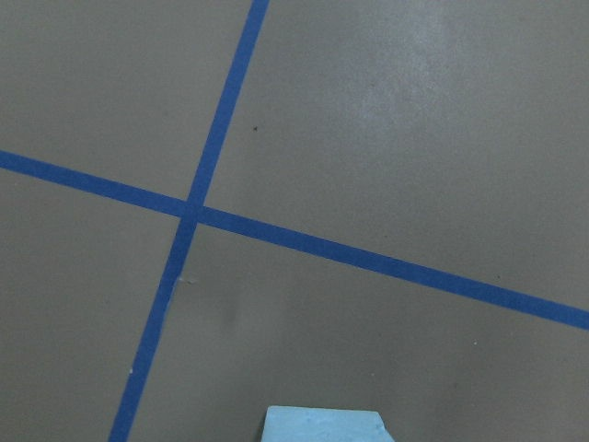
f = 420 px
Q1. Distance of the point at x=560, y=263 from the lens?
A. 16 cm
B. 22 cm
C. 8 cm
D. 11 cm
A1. B. 22 cm

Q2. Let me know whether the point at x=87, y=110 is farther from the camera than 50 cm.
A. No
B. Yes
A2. A. No

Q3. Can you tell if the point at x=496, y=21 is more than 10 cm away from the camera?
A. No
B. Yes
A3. B. Yes

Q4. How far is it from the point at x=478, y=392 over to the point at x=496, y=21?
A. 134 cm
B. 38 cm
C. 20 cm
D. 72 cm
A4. C. 20 cm

